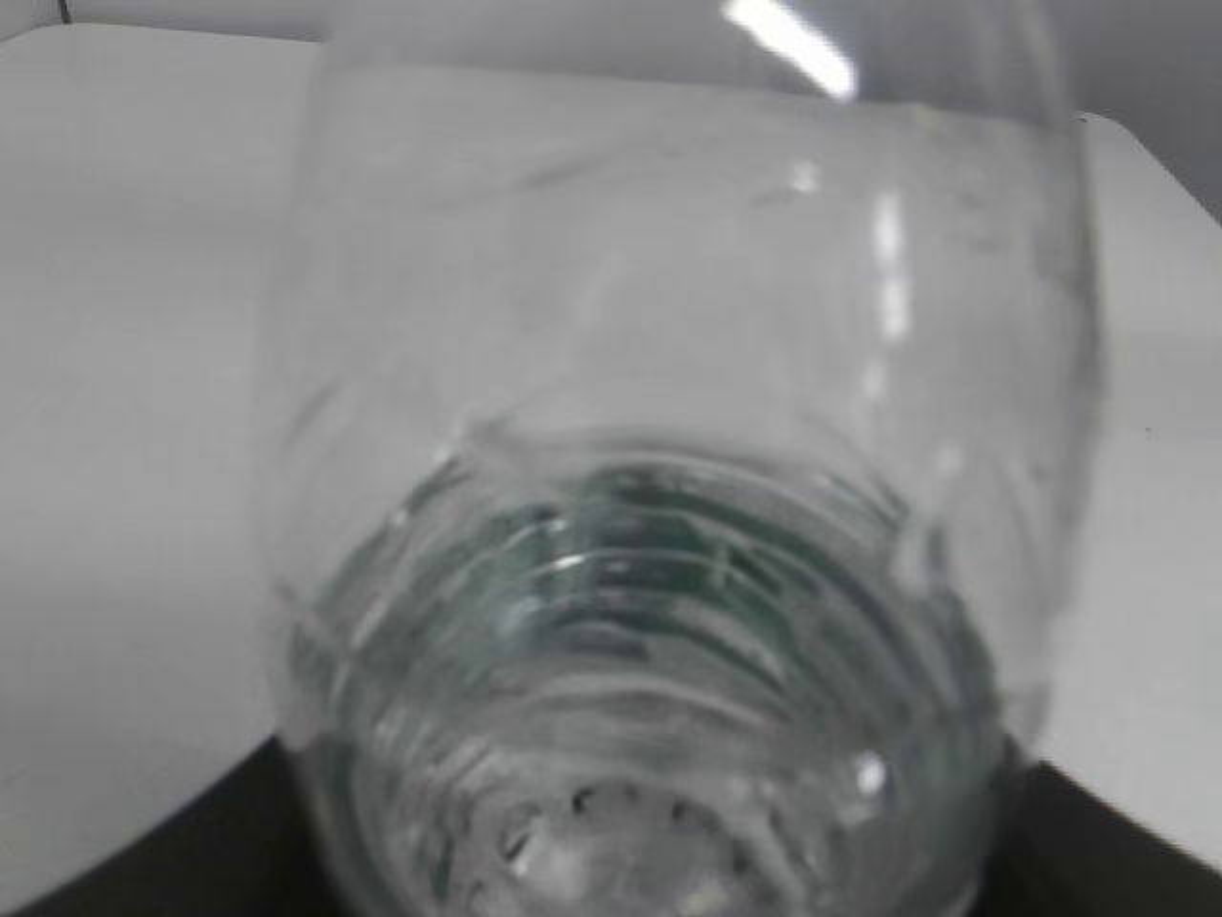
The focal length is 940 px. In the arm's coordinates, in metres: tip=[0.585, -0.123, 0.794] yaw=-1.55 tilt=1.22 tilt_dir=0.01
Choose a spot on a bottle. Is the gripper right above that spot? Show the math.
Bottle: pixel (669, 516)
Spot straight below the gripper: (618, 900)
Gap right in the image ≈ 0.012 m
Gap up in the image ≈ 0.077 m
Image right, in the arm's axes = (cos(yaw), sin(yaw)) = (cos(-1.55), sin(-1.55)) = (0.021, -1.000)
Image up, in the arm's axes = (-sin(yaw), cos(yaw)) = (1.000, 0.021)
Move = gap right × image right + gap up × image up = 0.012 × (0.021, -1.000) + 0.077 × (1.000, 0.021) = (0.077, -0.010) m
Goal = tip + move = (0.585, -0.123) + (0.077, -0.010) = (0.662, -0.133) m
Distance to move = √(0.077² + (-0.010)²) = 0.078 m
Lined up (within 0.02 m)? 0.078 ≥ 0.02, so no
